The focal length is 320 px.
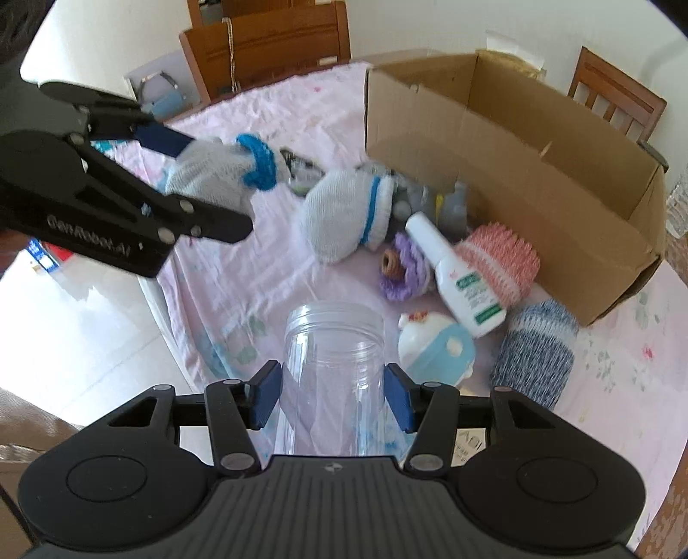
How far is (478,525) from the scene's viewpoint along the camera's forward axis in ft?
0.124

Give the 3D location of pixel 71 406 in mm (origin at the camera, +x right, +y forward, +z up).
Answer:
(-1037, 893, -442)

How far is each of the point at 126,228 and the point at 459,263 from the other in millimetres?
182

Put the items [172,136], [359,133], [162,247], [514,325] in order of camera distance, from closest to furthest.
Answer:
[162,247] → [172,136] → [514,325] → [359,133]

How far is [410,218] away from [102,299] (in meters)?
1.460

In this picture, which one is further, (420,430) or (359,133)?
(359,133)

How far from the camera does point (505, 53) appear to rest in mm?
413

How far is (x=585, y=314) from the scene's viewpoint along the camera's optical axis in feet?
0.664

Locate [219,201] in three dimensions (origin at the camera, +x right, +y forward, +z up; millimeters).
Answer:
(-55, 144, 45)

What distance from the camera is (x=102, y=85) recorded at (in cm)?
103.9

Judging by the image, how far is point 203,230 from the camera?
127mm

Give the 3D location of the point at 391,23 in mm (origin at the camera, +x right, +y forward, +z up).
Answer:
(313, 1241, 1466)

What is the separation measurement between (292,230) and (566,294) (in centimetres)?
24.1

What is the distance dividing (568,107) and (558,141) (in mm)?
51

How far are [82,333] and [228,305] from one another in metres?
1.339

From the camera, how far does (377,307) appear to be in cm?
23.0

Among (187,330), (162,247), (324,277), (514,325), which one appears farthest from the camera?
(324,277)

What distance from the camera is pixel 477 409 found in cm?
8.5

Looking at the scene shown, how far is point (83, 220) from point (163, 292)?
182 millimetres

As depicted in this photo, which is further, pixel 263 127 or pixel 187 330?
pixel 263 127

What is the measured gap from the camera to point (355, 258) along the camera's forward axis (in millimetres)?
254

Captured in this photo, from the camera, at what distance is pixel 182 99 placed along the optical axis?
127.7 centimetres

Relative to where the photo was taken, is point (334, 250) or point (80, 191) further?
point (334, 250)
